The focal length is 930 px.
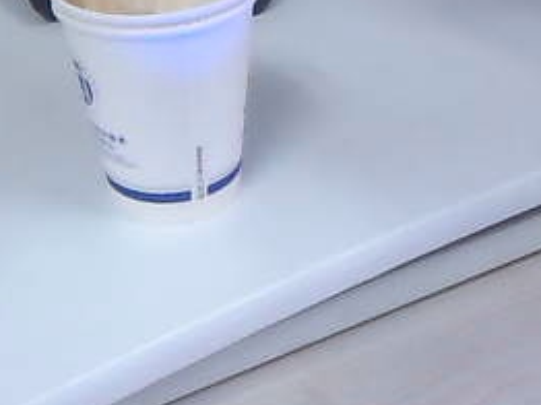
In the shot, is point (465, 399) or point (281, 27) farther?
point (281, 27)

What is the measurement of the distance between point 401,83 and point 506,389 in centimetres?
15.6

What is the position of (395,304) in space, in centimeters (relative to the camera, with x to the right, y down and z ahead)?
(5.2, 4.2, 39.5)

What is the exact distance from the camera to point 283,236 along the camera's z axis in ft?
1.170

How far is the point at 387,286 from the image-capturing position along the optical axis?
381 millimetres

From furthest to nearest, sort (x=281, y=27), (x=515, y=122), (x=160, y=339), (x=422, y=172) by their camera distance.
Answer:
(x=281, y=27), (x=515, y=122), (x=422, y=172), (x=160, y=339)

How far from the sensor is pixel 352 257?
0.349 m

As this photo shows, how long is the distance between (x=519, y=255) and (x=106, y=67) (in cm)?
20.5

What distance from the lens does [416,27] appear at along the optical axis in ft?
1.649

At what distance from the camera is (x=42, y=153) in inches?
16.23

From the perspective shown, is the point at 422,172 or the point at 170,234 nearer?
the point at 170,234

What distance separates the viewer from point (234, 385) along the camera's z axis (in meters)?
0.372

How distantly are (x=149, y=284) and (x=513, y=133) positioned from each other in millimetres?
176

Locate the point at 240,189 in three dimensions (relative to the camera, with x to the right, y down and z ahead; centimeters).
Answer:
(-1.2, -0.6, 38.4)

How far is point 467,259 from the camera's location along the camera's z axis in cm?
40.0

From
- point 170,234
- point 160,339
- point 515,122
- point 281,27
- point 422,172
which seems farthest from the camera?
point 281,27

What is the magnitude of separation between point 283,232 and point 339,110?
0.315 feet

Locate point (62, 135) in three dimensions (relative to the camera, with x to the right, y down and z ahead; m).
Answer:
(-0.095, -0.031, 0.424)

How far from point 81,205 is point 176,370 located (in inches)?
3.64

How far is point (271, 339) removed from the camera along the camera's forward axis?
362 millimetres

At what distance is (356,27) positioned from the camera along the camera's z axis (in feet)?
1.660

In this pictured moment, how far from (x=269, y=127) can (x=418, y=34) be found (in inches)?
4.65
